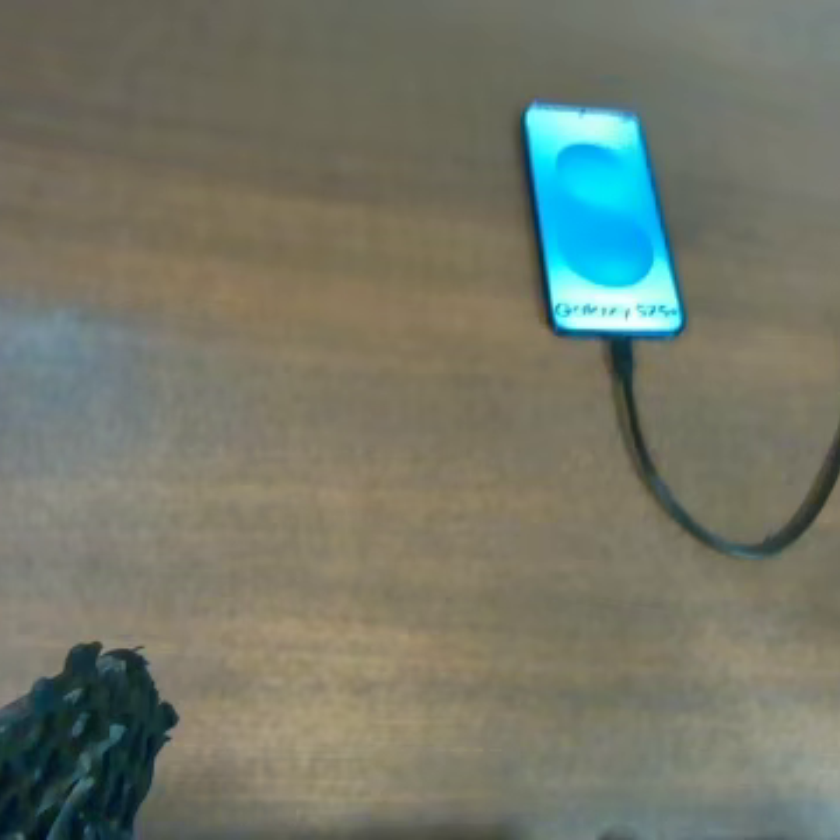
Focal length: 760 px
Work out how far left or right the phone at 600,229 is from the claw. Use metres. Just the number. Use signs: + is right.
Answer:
0.044
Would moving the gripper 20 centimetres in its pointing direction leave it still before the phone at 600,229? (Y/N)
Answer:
Y
